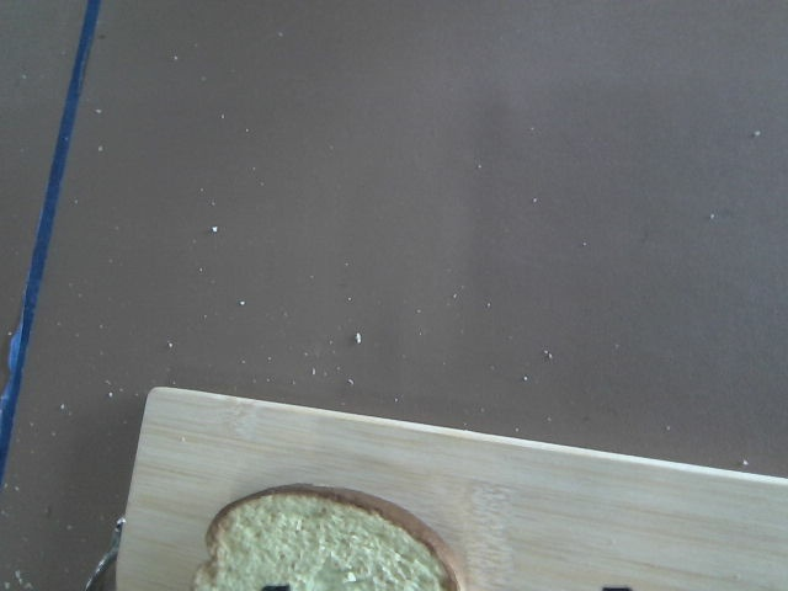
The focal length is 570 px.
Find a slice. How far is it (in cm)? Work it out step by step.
Location: (297, 536)
Edges: (206, 538), (438, 538)
Apparent size = 438 - 206 = 232 px
Physical size ≈ 9.4 cm
Depth = focal length · physical size / apparent size = 570 · 9.4 / 232 = 23.1 cm
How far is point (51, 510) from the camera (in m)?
0.289
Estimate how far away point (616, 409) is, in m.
0.230
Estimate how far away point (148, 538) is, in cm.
25.4
